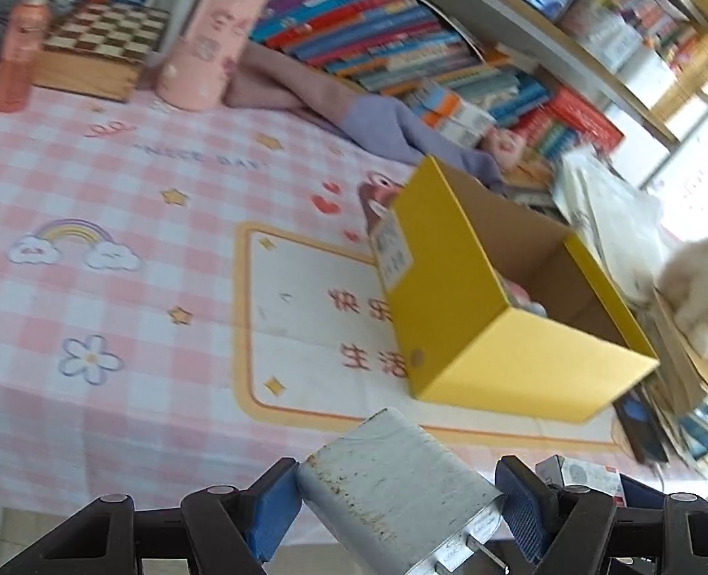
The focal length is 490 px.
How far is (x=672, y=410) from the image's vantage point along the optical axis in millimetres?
589

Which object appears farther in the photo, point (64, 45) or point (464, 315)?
point (64, 45)

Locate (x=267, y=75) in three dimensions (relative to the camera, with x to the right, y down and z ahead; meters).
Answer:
(-0.129, -0.306, 0.656)

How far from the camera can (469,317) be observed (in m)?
0.356

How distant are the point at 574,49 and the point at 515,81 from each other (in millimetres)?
143

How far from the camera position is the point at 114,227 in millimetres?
361

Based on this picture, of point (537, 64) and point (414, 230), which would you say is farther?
point (537, 64)

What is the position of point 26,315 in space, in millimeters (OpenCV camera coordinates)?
(-213, 11, 267)

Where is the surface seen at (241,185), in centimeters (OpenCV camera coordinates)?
(-11.6, -10.6, 49.1)

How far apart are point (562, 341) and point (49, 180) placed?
45.0 cm

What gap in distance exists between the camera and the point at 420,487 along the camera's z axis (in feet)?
0.403

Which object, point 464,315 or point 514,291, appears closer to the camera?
point 464,315

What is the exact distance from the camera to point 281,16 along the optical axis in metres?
0.719

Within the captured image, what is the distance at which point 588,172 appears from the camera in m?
0.814

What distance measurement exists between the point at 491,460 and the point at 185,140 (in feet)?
1.471

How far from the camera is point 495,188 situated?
84.3 cm

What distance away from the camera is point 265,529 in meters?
0.103

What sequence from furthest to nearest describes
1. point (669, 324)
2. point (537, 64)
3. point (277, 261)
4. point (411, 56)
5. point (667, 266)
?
point (537, 64) → point (411, 56) → point (667, 266) → point (669, 324) → point (277, 261)

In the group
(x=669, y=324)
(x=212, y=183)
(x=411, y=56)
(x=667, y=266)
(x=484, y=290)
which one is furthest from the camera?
(x=411, y=56)

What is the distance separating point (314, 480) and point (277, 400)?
0.653 feet

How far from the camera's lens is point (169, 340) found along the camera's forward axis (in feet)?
1.033

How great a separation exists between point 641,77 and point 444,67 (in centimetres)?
36.9

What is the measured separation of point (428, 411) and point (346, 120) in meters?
0.470
